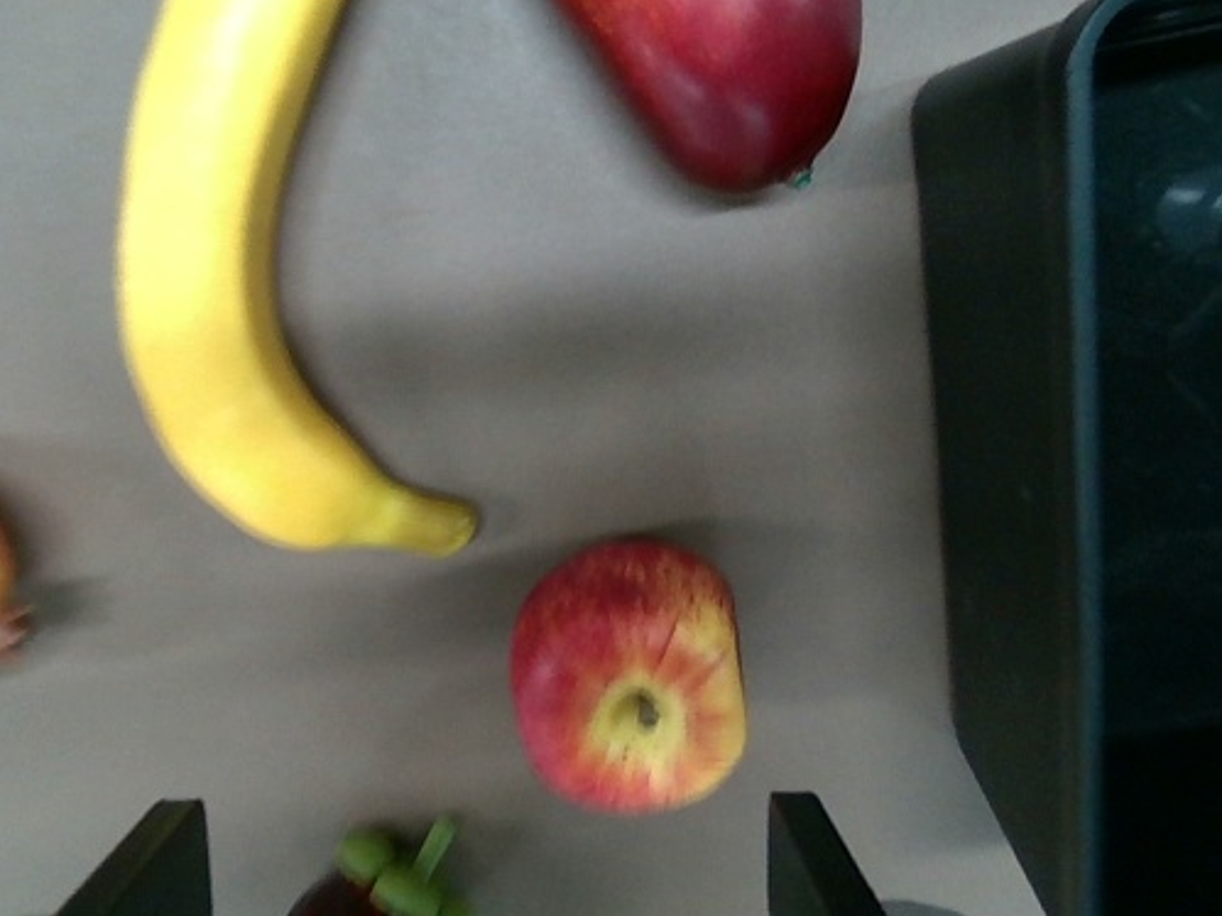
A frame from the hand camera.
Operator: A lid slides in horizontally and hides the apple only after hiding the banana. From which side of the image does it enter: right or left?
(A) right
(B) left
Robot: B
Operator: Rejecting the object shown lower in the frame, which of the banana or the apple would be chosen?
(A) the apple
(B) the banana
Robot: B
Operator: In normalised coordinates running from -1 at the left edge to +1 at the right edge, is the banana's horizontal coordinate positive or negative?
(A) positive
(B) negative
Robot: B
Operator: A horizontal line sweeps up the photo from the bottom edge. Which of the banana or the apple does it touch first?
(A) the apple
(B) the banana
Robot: A
